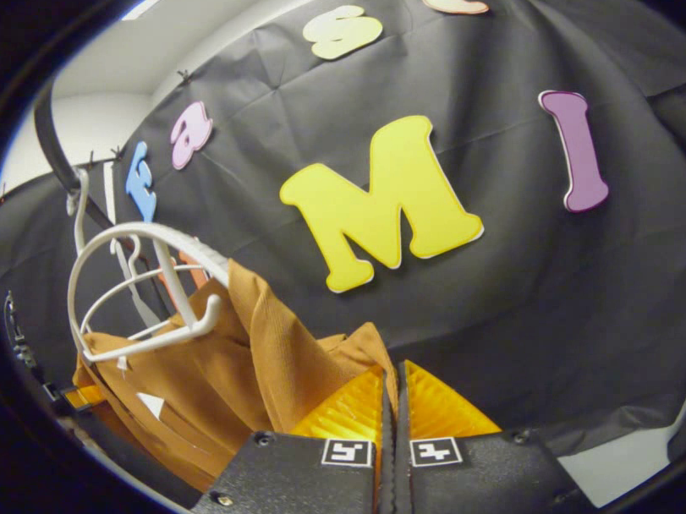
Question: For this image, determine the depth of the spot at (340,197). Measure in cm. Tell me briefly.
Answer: The distance between the lens and the spot at (340,197) is 56.3 cm.

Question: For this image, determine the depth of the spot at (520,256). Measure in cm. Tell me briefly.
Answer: The distance between the lens and the spot at (520,256) is 44.1 cm.

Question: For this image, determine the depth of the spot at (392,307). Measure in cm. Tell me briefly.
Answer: The distance between the lens and the spot at (392,307) is 55.7 cm.

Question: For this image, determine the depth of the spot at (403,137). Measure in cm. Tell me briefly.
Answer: The distance between the lens and the spot at (403,137) is 48.8 cm.

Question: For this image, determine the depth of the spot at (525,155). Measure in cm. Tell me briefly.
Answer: The distance between the lens and the spot at (525,155) is 39.9 cm.

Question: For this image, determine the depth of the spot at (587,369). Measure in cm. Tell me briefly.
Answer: The distance between the lens and the spot at (587,369) is 40.9 cm.

